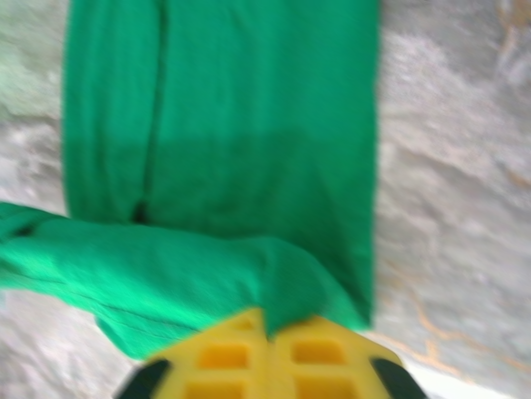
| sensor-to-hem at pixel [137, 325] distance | 15 cm. |
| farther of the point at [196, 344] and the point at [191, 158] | The point at [191, 158]. |
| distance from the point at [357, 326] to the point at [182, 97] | 18 cm. |
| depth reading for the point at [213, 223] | 21 cm. |
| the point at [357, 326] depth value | 16 cm. |
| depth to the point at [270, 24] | 19 cm. |
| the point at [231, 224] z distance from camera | 20 cm. |
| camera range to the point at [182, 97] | 22 cm. |
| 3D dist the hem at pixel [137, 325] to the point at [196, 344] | 9 cm. |
